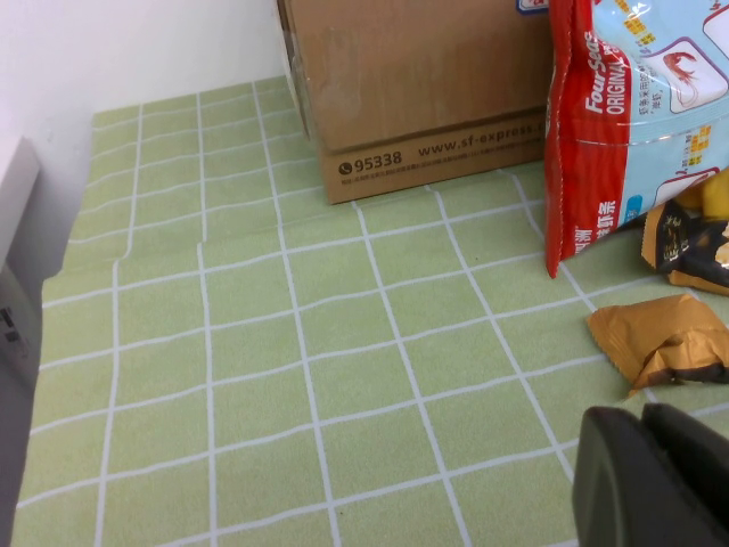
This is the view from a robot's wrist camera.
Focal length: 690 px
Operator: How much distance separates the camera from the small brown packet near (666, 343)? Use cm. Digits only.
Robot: 28.7
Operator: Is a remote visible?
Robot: nope
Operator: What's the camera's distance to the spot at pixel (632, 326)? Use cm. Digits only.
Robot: 30.4
